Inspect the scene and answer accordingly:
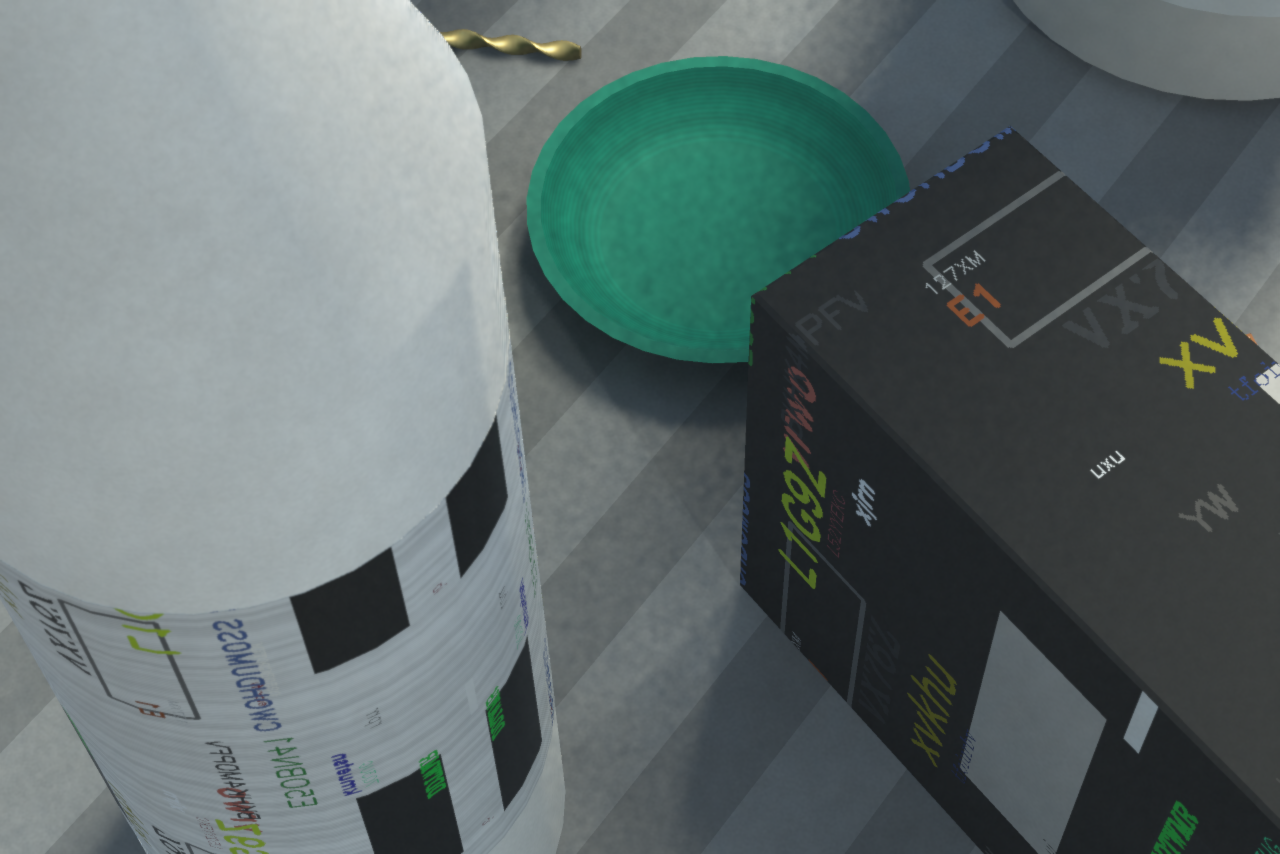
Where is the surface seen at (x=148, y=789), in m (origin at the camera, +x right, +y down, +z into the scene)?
(-0.071, 0.052, 0.321)

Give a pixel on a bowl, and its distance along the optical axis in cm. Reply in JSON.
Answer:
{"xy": [701, 197], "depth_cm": 48.0}

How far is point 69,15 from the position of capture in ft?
0.676

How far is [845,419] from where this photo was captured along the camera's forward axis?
1.139 ft

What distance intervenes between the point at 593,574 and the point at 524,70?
0.431 feet

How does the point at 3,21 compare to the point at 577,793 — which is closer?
the point at 3,21

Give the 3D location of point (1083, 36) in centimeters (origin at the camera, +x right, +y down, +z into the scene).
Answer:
(9.9, -8.7, 49.3)

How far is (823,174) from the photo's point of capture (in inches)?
18.95

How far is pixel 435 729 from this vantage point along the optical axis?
0.315 metres

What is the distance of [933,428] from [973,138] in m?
0.172

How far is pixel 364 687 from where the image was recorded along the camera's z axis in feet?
0.961

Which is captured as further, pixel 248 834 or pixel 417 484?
pixel 248 834

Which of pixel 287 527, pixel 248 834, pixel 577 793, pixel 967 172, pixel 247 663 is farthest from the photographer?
pixel 577 793

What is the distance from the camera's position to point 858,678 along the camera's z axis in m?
0.407

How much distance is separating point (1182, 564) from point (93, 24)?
0.602ft

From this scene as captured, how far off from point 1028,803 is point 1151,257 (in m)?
0.094

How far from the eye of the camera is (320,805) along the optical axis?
0.317 m

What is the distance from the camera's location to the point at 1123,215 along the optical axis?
481 millimetres
